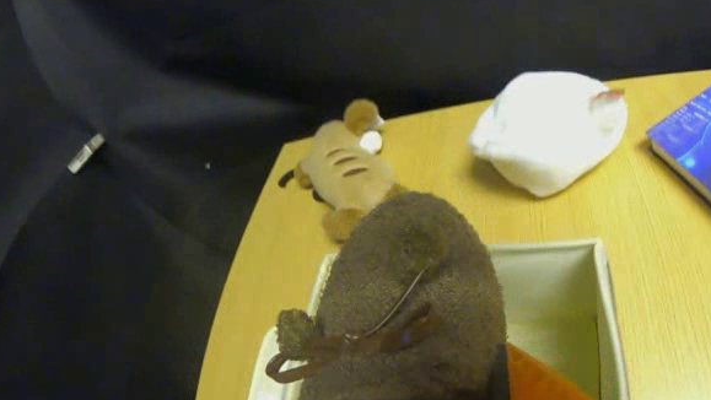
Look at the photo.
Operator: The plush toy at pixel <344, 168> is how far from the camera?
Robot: about 51.8 centimeters
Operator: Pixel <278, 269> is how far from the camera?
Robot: about 55.6 centimeters
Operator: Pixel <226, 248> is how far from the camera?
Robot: about 95.1 centimeters
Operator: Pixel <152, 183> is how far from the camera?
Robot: about 83.6 centimeters
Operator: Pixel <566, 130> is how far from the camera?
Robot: about 35.3 centimeters
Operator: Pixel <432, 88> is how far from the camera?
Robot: about 66.4 centimeters
